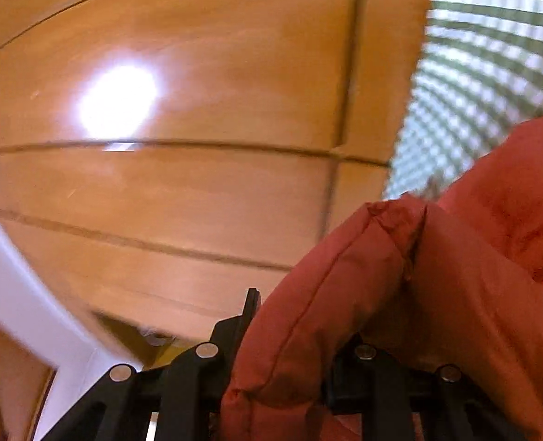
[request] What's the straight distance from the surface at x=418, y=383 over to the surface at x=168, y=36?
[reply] roughly 0.592 m
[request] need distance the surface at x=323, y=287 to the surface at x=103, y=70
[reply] roughly 0.643 m
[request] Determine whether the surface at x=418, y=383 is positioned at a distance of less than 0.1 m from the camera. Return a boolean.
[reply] true
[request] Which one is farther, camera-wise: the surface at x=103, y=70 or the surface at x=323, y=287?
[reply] the surface at x=103, y=70
